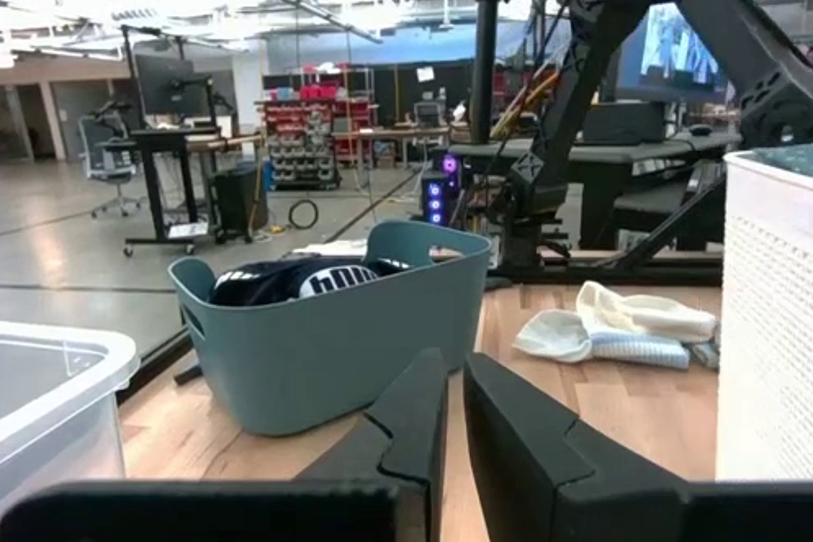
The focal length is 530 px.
Prompt: Does the end effector need a leftward or rightward shift to align with the teal basket seen at column 319, row 357? Return JSON.
Response: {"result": "left"}

Prompt: so is the dark striped cloth seen at column 287, row 279 left of the tool tip or what
Return JSON.
Response: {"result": true}

Prompt: If we only count the gripper's forward direction, how far is the teal basket seen at column 319, row 357 from the fingertips in meters? Return JSON.
Response: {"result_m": 0.221}

